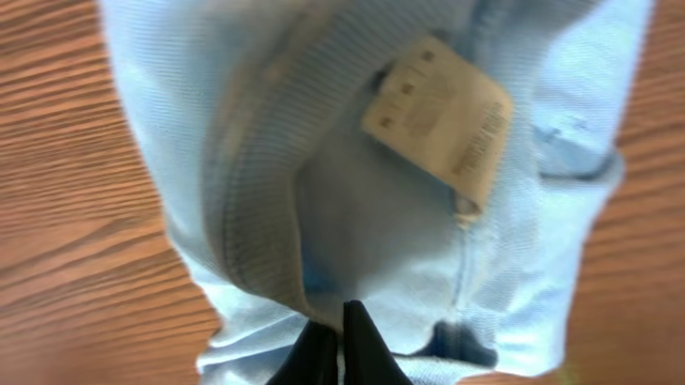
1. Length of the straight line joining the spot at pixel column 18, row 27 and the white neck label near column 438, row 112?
approx. 164 millimeters
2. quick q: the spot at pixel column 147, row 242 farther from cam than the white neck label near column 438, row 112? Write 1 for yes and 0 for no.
1
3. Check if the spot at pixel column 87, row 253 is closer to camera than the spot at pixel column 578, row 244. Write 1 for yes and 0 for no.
0
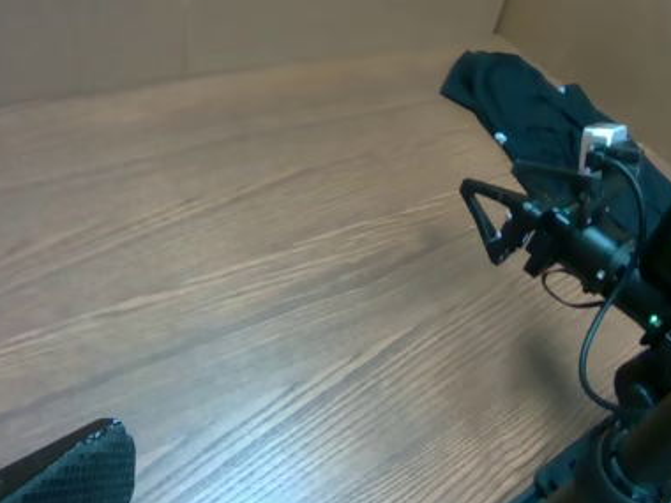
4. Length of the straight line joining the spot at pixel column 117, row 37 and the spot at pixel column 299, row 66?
approx. 291 millimeters
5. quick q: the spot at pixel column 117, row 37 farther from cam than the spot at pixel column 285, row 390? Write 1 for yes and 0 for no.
1
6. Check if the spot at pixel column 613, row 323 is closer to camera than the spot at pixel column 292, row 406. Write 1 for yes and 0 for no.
0
